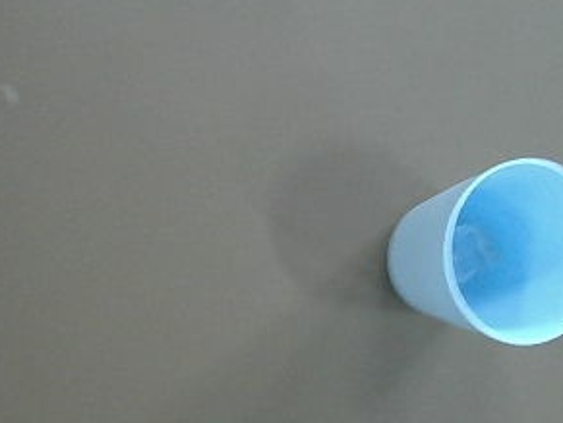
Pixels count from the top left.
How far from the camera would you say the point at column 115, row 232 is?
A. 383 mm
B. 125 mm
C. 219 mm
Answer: A.
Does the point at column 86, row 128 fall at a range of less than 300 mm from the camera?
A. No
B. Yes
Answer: A.
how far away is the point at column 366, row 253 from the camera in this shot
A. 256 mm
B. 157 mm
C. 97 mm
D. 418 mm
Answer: D.
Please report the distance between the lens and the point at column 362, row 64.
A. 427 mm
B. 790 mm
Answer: A.
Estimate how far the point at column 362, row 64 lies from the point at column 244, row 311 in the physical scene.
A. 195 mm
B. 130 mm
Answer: B.
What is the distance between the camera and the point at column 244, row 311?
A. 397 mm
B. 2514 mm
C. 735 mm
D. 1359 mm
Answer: A.
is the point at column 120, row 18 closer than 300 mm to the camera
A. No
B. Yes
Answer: A.
